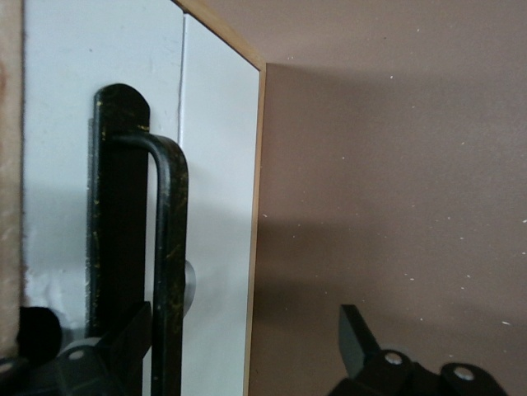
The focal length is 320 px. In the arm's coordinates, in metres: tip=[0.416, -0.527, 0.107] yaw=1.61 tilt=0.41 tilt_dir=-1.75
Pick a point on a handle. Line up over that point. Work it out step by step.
Handle: at (169, 247)
Going straight down, the gripper lands at: (307, 273)
Gap right in the picture: about -0.010 m
Gap up in the picture: about 0.044 m
Picture right, in the arm's axes = (cos(yaw), sin(yaw)) = (cos(1.61), sin(1.61)) = (-0.039, 0.999)
Picture up, in the arm's axes = (-sin(yaw), cos(yaw)) = (-0.999, -0.039)
Move = gap right * picture right + gap up * picture up = -0.010 * (-0.039, 0.999) + 0.044 * (-0.999, -0.039) = (-0.044, -0.012) m
New position = tip + move = (0.416, -0.527) + (-0.044, -0.012) = (0.372, -0.539) m
Distance to move = sqrt((-0.044)^2 + (-0.012)^2) = 0.046 m
Lined up before the move (within 0.02 m)? 0.046 >= 0.02, so no
